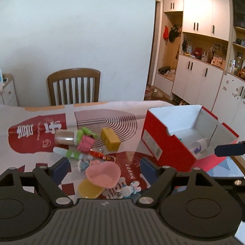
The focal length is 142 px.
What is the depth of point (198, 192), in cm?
5.6
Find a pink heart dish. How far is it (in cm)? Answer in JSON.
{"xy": [103, 175], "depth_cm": 28.7}
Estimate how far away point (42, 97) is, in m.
1.164
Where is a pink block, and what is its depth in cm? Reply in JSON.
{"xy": [85, 143], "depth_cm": 37.1}
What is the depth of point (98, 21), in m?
0.933
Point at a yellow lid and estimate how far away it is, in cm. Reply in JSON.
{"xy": [89, 188], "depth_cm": 27.9}
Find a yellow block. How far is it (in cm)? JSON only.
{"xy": [111, 139], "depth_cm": 38.7}
